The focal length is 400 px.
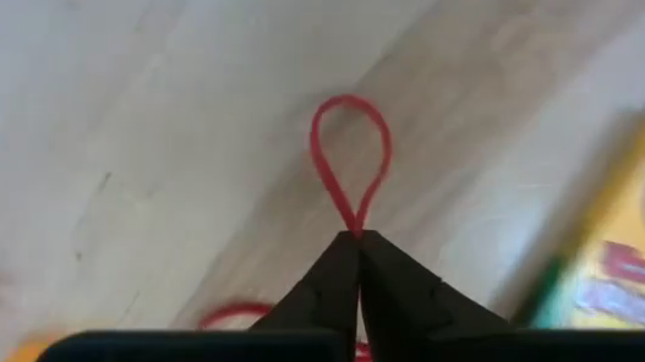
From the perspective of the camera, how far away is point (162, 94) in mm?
102

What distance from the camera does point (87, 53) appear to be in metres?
0.10

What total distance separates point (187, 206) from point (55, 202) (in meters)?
0.04

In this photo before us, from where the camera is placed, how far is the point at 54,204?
4.32 inches

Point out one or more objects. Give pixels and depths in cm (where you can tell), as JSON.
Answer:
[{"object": "thin red rubber band", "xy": [351, 164]}, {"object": "table", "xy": [114, 103], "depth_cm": 10.1}]

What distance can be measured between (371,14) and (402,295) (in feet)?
0.23

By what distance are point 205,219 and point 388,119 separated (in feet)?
0.20

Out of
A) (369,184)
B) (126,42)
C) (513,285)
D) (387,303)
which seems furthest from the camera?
(513,285)

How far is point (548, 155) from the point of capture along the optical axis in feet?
0.39

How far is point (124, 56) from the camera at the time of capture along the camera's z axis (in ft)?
0.32

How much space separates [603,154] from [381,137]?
0.07 meters

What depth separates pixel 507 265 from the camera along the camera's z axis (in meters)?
0.13

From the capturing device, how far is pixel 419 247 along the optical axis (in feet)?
0.42

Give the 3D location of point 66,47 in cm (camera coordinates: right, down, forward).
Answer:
(-6.2, -3.3, 9.5)

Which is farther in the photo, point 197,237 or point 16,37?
point 197,237

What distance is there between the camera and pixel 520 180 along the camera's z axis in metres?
0.12

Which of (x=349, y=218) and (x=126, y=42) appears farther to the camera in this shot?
(x=349, y=218)

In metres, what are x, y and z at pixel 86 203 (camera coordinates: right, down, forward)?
(-0.066, 0.006, 0.111)
